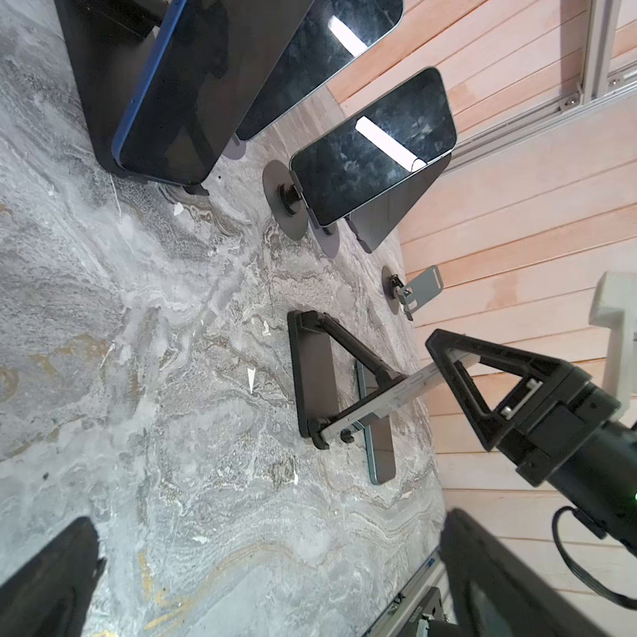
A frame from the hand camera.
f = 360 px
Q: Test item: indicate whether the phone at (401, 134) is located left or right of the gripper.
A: right
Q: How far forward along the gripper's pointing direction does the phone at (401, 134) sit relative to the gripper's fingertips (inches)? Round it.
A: 12
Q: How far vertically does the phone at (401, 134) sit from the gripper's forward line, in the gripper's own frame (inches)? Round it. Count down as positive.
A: -4
